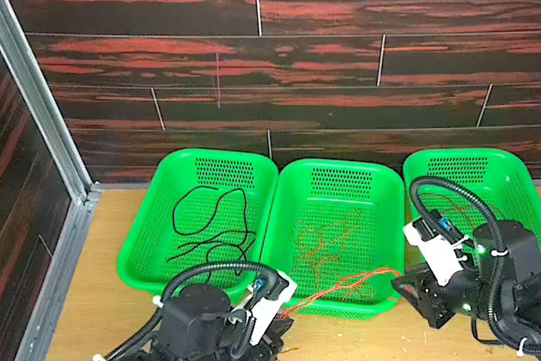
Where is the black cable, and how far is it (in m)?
(211, 240), 1.120 m
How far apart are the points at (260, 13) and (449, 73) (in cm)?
37.8
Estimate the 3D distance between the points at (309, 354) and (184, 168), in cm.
50.5
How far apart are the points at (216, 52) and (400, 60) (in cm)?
34.6
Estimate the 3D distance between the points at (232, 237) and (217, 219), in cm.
6.6
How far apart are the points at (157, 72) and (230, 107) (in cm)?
15.3
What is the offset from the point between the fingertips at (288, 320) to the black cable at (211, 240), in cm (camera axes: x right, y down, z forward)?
-17.8, -11.3, 37.6
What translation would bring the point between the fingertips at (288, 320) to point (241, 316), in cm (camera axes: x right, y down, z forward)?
-5.8, -1.8, -8.0
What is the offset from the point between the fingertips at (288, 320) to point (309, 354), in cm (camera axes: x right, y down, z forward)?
3.0, 9.6, 21.8
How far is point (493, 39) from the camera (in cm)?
95.5
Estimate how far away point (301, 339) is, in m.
0.988
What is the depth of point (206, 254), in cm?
109.1
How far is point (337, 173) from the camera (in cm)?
113.9
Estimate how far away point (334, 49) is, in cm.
97.3
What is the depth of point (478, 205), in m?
0.535
